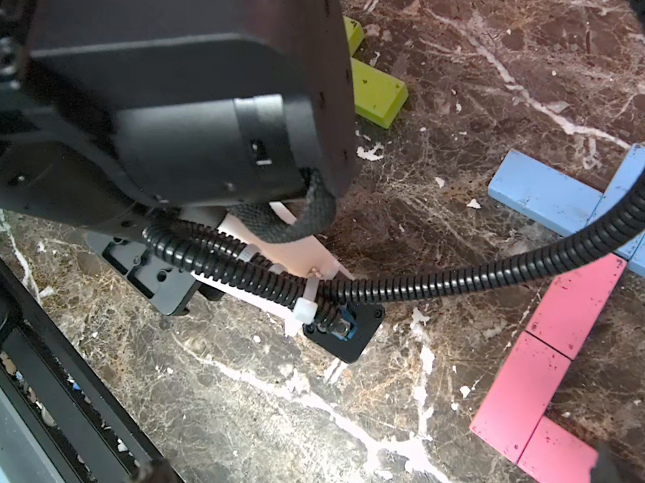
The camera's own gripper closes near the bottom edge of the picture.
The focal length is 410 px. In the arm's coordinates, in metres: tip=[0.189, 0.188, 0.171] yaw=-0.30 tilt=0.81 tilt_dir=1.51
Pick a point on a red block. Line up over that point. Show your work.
Red block: at (532, 371)
Where the gripper would land: (446, 423)
Gap right in the picture ~ 0.050 m
Gap up in the picture ~ 0.027 m
Picture right, in the arm's axes = (cos(yaw), sin(yaw)) = (cos(-0.30), sin(-0.30)) = (0.955, -0.296)
Picture up, in the arm's axes = (-sin(yaw), cos(yaw)) = (0.296, 0.955)
Move = gap right * picture right + gap up * picture up = 0.050 * (0.955, -0.296) + 0.027 * (0.296, 0.955) = (0.056, 0.011) m
Goal = tip + move = (0.189, 0.188) + (0.056, 0.011) = (0.245, 0.199) m
Distance to move = sqrt(0.056**2 + 0.011**2) = 0.057 m
Lined up before moving (within 0.02 m)? 0.057 >= 0.02, so no
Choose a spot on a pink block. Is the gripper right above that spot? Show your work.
Pink block: at (556, 460)
Where the gripper would land: (446, 423)
Gap right in the picture ~ 0.058 m
Gap up in the picture ~ -0.015 m
Picture right, in the arm's axes = (cos(yaw), sin(yaw)) = (cos(-0.30), sin(-0.30)) = (0.955, -0.296)
Picture up, in the arm's axes = (-sin(yaw), cos(yaw)) = (0.296, 0.955)
Move = gap right * picture right + gap up * picture up = 0.058 * (0.955, -0.296) + (-0.015) * (0.296, 0.955) = (0.051, -0.031) m
Goal = tip + move = (0.189, 0.188) + (0.051, -0.031) = (0.240, 0.157) m
Distance to move = sqrt(0.051**2 + (-0.031)**2) = 0.060 m
Lined up (within 0.02 m)? 0.060 >= 0.02, so no
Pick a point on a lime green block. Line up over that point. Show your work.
Lime green block: at (382, 92)
Where the gripper would land: (446, 423)
Gap right in the picture ~ -0.034 m
Gap up in the picture ~ 0.207 m
Picture right, in the arm's axes = (cos(yaw), sin(yaw)) = (cos(-0.30), sin(-0.30)) = (0.955, -0.296)
Picture up, in the arm's axes = (-sin(yaw), cos(yaw)) = (0.296, 0.955)
Move = gap right * picture right + gap up * picture up = -0.034 * (0.955, -0.296) + 0.207 * (0.296, 0.955) = (0.029, 0.208) m
Goal = tip + move = (0.189, 0.188) + (0.029, 0.208) = (0.218, 0.396) m
Distance to move = sqrt(0.029**2 + 0.208**2) = 0.210 m
Lined up before moving (within 0.02 m)? 0.210 >= 0.02, so no
